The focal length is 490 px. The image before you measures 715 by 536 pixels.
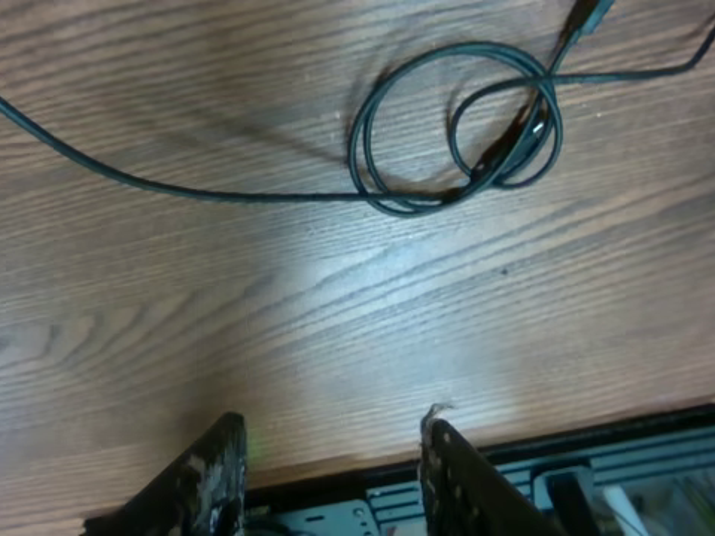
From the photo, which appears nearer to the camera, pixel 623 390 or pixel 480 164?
pixel 480 164

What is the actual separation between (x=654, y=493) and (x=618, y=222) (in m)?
0.263

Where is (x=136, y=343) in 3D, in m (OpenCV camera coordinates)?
(-0.143, 0.048, 0.306)

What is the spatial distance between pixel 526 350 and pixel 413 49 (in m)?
0.211

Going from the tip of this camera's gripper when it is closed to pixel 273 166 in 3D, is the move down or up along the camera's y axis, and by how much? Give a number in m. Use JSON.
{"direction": "up", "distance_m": 0.086}

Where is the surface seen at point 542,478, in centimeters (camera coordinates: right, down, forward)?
(14.3, 16.2, 37.5)

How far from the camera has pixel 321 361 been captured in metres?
0.325

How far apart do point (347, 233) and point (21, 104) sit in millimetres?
170

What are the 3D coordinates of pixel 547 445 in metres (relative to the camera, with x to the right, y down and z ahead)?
(0.147, 0.138, 0.378)

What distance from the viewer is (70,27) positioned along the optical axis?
0.204 m

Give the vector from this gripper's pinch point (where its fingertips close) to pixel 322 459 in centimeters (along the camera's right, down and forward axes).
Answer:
(-2.4, 11.9, 29.1)

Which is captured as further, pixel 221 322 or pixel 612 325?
pixel 612 325

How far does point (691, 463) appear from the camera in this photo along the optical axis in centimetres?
38.3

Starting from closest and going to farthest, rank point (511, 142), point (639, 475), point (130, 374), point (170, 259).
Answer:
point (511, 142) < point (170, 259) < point (130, 374) < point (639, 475)

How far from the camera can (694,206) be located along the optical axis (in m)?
0.276

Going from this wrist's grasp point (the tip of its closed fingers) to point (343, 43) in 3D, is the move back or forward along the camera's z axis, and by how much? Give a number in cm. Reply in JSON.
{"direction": "forward", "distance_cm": 12.1}

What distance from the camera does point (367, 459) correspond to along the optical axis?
38.9 cm

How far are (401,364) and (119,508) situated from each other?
0.944 ft

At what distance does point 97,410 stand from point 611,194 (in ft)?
1.188

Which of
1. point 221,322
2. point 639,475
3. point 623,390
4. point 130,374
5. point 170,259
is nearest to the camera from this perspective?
point 170,259

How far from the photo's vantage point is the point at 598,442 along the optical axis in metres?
0.372

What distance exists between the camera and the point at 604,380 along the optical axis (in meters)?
0.353

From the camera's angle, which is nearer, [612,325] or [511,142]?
[511,142]

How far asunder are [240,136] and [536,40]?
0.145m

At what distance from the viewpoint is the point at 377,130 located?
23.9cm

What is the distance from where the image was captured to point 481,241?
0.280 m

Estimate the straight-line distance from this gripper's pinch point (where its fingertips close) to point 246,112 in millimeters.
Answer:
180
